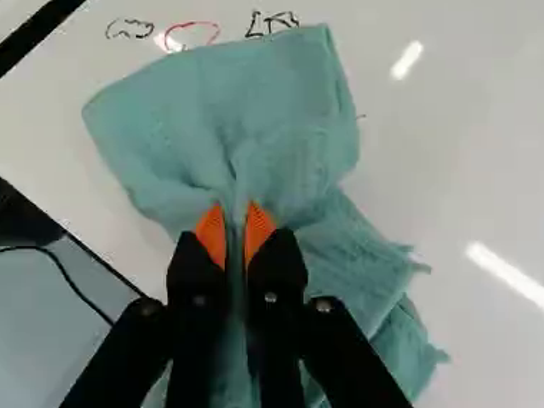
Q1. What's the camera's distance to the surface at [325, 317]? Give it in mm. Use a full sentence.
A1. The surface at [325, 317] has a depth from the camera of 128 mm.

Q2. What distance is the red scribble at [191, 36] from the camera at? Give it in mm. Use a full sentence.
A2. From where the picture was taken, the red scribble at [191, 36] is about 250 mm away.

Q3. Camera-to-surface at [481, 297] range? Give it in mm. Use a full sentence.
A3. In camera coordinates, the surface at [481, 297] has a depth of 233 mm.

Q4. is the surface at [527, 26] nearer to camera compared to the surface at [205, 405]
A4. no

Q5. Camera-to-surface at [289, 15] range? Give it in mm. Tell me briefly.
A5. The scene depth at the surface at [289, 15] is 265 mm.

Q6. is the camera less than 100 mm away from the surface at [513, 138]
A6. no

